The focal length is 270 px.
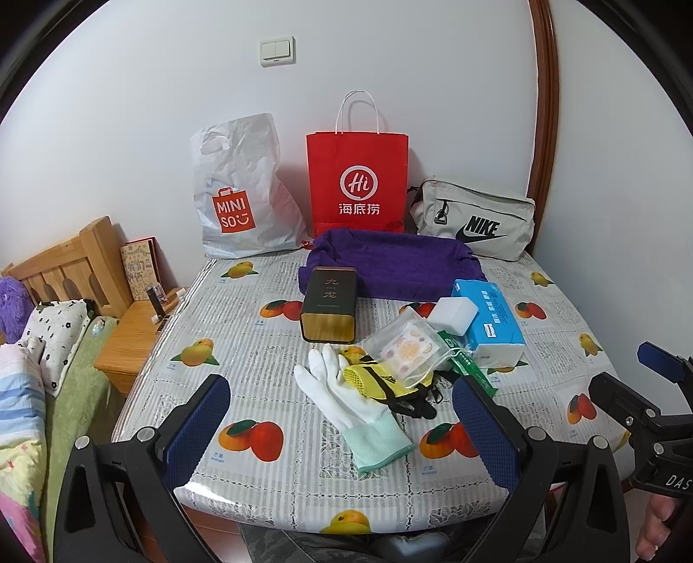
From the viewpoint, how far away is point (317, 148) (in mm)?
521

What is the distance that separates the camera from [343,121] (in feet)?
1.90

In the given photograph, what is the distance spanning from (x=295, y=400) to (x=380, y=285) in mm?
253

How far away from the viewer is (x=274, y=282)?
0.53m

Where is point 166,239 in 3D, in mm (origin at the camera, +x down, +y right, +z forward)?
(-206, -586, 731)

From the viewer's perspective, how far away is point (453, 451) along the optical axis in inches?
10.36

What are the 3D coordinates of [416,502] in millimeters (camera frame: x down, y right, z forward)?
(217, 80, 218)

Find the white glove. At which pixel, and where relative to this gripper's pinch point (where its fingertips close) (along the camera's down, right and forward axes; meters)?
[347, 401], offset (0.091, 0.006, 0.187)

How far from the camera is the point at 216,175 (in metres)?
0.46

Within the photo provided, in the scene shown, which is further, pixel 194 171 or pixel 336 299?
pixel 194 171

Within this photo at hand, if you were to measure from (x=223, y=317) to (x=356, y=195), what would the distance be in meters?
0.40

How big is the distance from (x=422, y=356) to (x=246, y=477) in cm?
26.3

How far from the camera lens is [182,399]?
1.021 ft

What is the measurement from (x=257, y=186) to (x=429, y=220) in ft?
1.37

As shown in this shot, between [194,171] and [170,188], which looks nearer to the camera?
[194,171]

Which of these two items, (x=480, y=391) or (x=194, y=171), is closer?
(x=480, y=391)

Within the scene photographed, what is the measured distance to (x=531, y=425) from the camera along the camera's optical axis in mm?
268

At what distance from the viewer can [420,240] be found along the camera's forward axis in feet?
2.04
